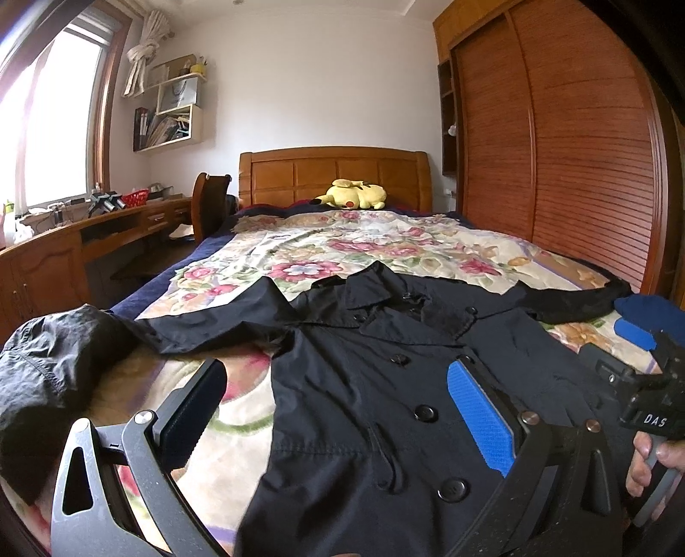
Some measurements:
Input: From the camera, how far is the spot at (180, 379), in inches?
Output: 11.9 in
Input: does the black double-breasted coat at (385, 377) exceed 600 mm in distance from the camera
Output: No
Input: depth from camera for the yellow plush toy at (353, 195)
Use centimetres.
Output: 162.6 cm
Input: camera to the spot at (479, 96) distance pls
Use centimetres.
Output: 113.0 cm
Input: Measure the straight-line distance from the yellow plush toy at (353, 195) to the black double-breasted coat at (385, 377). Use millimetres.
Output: 1494 mm
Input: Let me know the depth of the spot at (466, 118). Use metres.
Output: 1.342 m
